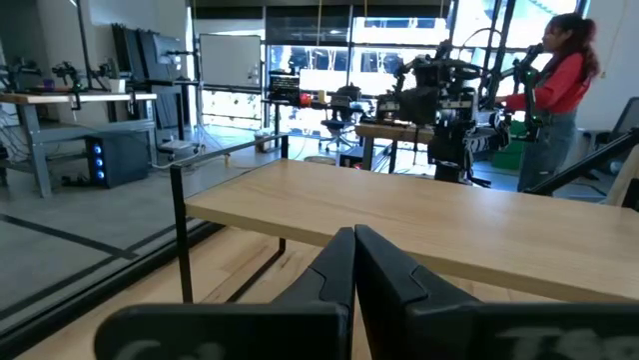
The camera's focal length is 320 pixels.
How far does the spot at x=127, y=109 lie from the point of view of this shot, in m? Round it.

3.50 metres.

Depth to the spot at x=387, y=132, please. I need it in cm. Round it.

200 centimetres.

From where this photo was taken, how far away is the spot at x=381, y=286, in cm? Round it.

7 centimetres.

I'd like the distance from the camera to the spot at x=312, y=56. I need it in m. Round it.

4.34 metres.

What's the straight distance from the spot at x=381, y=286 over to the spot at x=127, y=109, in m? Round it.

4.13 metres.

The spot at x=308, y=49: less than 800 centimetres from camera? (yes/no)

Yes.

